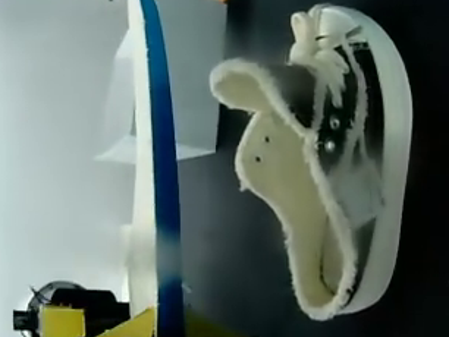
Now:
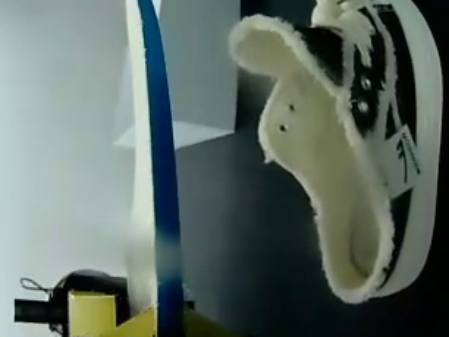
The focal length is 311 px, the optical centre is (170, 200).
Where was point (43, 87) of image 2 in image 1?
[30, 96]
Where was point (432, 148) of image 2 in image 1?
[398, 180]
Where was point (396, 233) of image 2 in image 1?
[359, 259]
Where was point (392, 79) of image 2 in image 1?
[361, 117]
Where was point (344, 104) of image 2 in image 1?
[310, 146]
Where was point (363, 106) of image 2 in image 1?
[329, 145]
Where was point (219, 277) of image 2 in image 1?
[199, 291]
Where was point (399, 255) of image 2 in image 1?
[363, 278]
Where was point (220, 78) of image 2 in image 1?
[204, 100]
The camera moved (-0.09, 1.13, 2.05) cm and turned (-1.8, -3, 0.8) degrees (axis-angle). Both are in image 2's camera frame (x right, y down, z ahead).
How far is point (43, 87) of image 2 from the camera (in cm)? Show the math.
In image 1: (30, 96)
Lens distortion: too large to triangulate
Depth by eye ≈ 150.9 cm
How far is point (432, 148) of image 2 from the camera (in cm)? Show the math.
In image 1: (398, 180)
Lens distortion: too large to triangulate
Depth by eye ≈ 14.4 cm
